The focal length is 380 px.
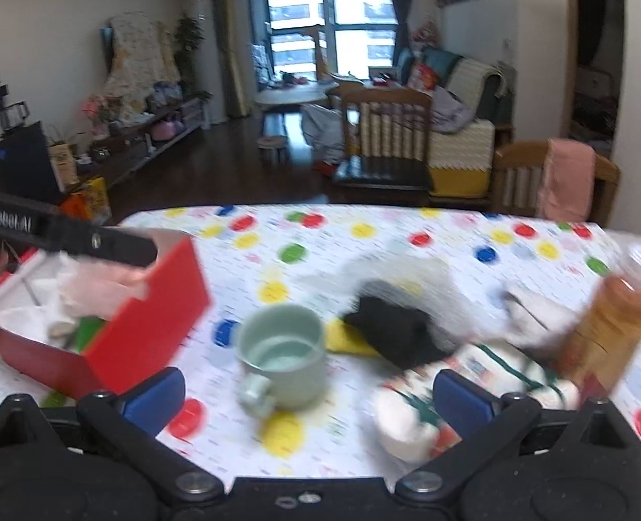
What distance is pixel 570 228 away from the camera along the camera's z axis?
59.7 cm

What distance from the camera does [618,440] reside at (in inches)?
2.39

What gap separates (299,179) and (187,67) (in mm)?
2499

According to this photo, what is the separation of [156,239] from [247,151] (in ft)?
10.589

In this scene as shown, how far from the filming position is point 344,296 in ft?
1.618

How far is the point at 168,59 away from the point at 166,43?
20.4 cm

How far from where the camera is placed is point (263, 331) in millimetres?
362

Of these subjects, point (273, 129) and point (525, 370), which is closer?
point (525, 370)

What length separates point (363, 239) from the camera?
1.976ft

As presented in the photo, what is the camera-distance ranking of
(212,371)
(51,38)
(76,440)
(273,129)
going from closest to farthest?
(76,440) < (212,371) < (51,38) < (273,129)

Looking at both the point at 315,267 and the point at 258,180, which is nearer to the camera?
the point at 315,267

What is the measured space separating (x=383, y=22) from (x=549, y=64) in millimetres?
3229

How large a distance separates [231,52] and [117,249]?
4983 millimetres

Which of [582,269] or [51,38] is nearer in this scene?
[582,269]

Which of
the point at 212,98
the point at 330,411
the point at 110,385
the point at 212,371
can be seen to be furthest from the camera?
the point at 212,98

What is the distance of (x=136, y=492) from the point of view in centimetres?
4.7

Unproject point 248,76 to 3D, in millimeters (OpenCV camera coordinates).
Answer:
(-931, -2450, 4618)

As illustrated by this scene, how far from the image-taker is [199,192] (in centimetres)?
274.6

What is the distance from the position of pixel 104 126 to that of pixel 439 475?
3.567 meters

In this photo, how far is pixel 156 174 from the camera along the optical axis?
3.228 meters

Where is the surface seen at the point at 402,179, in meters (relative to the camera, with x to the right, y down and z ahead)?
(0.351, -0.350, 1.599)

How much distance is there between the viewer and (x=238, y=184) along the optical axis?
2820 millimetres

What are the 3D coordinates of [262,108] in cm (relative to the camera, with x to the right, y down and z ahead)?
(-50.7, -135.7, 321.6)
